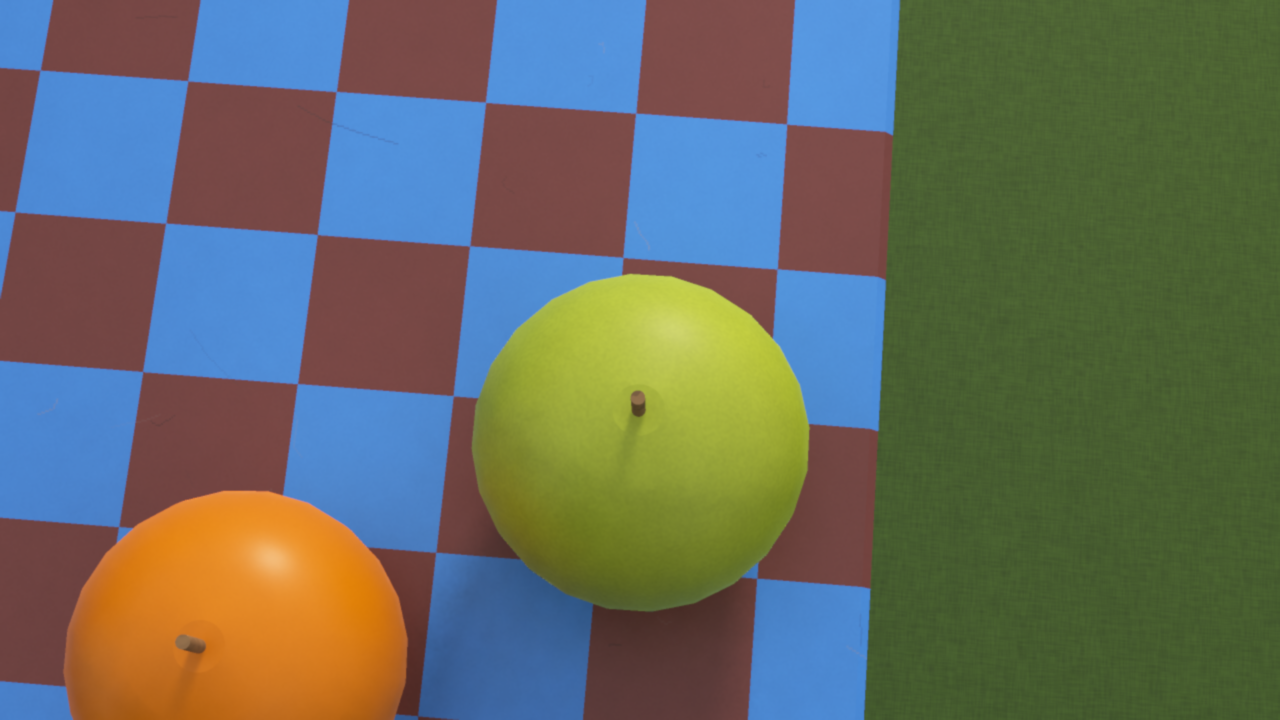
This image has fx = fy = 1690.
Measured in 3D, the distance from point (377,709) to point (739,293) is 11.8 cm.
Measured in 3D, the distance from point (720,502) to point (930,455) is 96.1 cm.
Measured in 3D, the distance from point (587,327) to point (1053,219) is 103.1 cm.
Of point (227,521) and point (930,455), the one farther from the camera is point (930,455).
When point (739,293) and point (377,709) are compared by camera distance, the farther is point (739,293).
Comparing point (720,502) and point (1053,219), the more distant object is point (1053,219).
From the look of it, point (587,327) is 30.6 cm from the camera.
